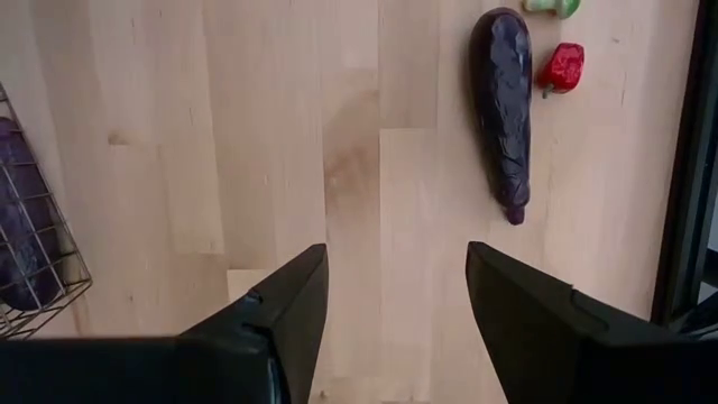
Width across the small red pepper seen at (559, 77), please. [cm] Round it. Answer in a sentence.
From the image, the width of the small red pepper seen at (559, 77) is estimated at 3cm.
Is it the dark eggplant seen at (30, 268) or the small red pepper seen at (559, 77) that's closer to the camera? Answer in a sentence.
The dark eggplant seen at (30, 268) and the small red pepper seen at (559, 77) differ in depth, and the closer of them is the small red pepper.
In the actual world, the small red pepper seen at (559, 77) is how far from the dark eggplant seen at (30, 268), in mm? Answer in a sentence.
The estimated distance from the dark eggplant seen at (30, 268) to the small red pepper seen at (559, 77) is 454mm.
